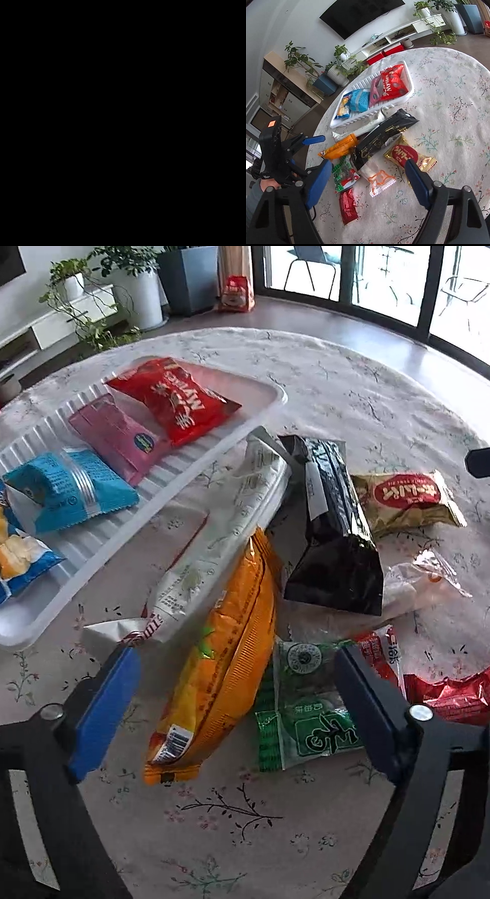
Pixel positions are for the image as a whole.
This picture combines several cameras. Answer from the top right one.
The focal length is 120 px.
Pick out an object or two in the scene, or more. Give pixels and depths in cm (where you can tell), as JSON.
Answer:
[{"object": "round table", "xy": [470, 104]}, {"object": "clear packet", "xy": [378, 179]}, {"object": "gold packet", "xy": [410, 155], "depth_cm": 15.2}, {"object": "black bag", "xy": [386, 131], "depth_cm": 19.6}, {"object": "orange bag", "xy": [340, 147], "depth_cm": 24.0}, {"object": "white ridged tray", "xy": [411, 88], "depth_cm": 22.0}]

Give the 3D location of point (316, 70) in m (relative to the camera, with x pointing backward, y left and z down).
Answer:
(-2.328, 1.210, -1.247)

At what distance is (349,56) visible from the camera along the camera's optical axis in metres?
1.950

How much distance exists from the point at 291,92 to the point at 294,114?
3.907 feet

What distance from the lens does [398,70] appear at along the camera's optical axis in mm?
278

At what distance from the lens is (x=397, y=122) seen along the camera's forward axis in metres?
0.200

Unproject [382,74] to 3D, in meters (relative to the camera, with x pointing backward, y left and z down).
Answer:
(-0.307, -0.040, -0.134)

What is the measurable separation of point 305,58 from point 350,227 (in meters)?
2.785

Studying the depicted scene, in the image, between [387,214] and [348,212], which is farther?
[348,212]

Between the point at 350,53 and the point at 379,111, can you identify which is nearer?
the point at 379,111

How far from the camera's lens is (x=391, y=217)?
0.404ft

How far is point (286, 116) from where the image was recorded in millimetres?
4013

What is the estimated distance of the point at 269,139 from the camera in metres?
0.127

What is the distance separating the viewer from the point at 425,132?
178mm

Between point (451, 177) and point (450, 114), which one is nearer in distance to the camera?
point (451, 177)

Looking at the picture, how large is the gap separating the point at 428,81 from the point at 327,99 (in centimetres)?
282.2

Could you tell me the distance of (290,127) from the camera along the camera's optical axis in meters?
4.516

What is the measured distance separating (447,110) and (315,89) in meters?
3.173
